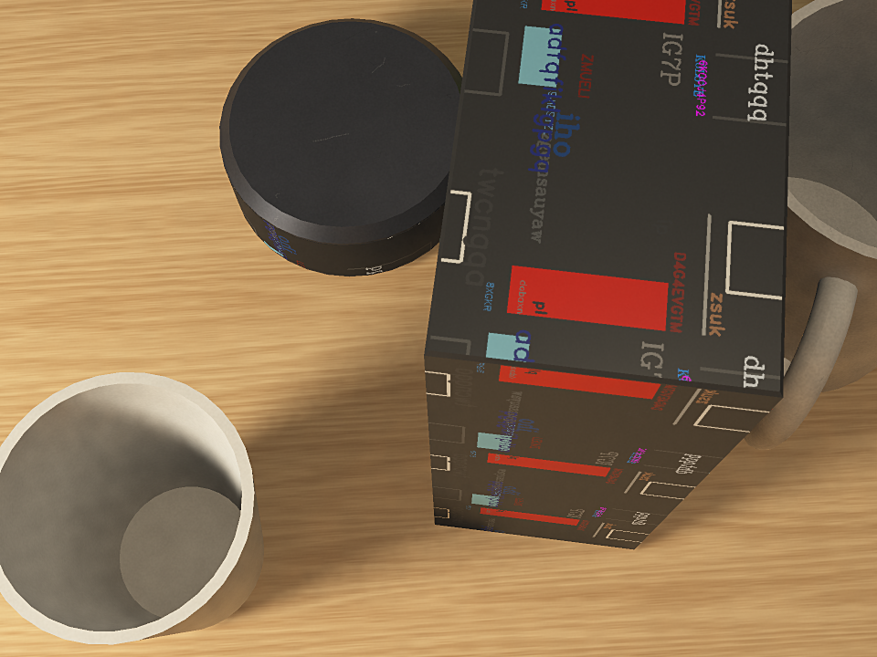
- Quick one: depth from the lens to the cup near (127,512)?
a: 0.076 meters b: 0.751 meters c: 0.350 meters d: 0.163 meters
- c
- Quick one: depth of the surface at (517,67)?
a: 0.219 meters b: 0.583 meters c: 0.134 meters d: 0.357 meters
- a
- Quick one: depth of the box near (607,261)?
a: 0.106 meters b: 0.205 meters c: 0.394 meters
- b
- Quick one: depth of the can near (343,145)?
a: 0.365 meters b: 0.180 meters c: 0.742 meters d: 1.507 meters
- a
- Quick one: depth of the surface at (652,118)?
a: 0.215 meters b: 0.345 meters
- a
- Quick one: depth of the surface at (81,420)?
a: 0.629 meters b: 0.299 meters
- b
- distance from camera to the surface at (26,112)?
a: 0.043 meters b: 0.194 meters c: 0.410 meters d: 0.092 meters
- c
